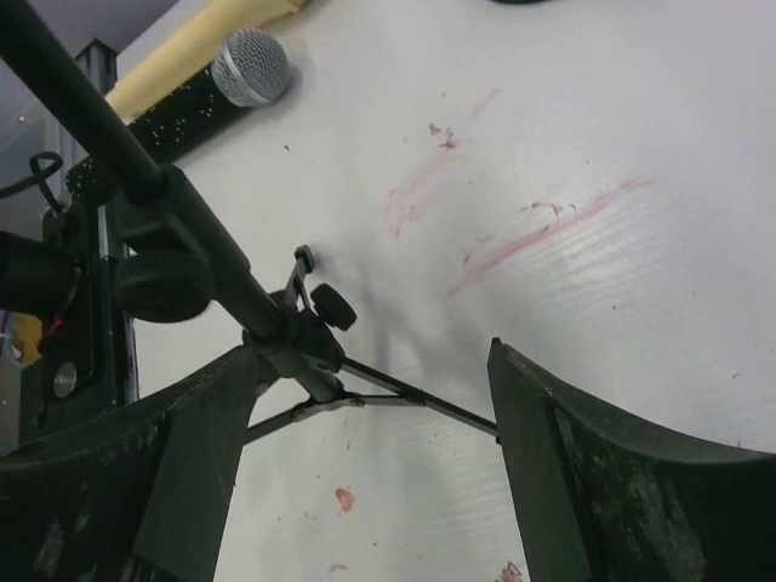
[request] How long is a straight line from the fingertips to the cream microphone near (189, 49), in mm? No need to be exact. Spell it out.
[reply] three hundred sixty-one millimetres
